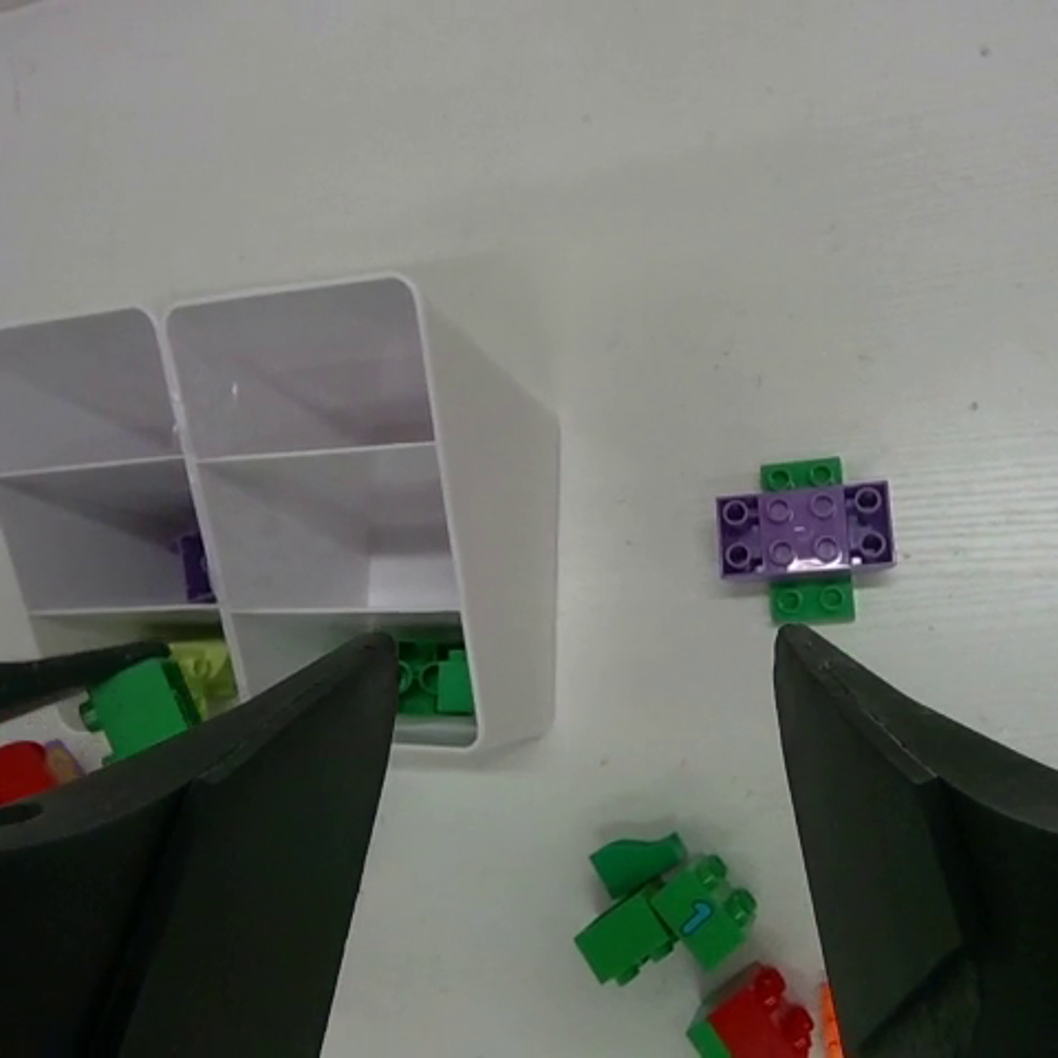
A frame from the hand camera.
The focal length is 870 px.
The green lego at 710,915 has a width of 32mm.
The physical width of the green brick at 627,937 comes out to 30mm.
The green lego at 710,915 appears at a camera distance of 306mm.
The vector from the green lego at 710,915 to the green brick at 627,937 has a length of 32mm.
